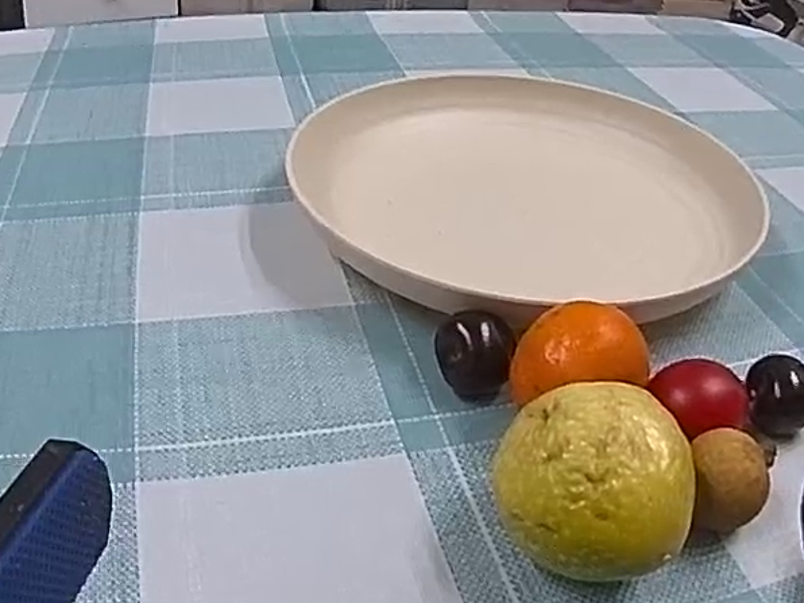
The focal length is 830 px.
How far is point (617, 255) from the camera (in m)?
0.389
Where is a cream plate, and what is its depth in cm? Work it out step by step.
Pixel: (510, 194)
Opposite edges: (292, 188), (766, 206)
Span in pixels = sqrt((766 - 292)^2 + (206 - 188)^2) = 474 px
True span ≈ 22.8 cm
Distance from the camera = focal length * true span / span in pixels = 830 * 22.8 / 474 = 39.9 cm
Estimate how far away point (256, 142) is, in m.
0.469
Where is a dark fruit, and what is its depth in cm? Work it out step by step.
Pixel: (472, 346)
Opposite edges: (474, 310), (474, 402)
Span in pixels = 402 - 310 = 92 px
True span ≈ 3.3 cm
Distance from the camera = focal length * true span / span in pixels = 830 * 3.3 / 92 = 29.8 cm
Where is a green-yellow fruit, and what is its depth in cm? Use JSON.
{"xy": [592, 474], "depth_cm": 20.2}
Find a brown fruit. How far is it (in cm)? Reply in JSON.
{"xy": [727, 456], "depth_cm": 23.7}
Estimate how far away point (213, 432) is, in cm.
27.3
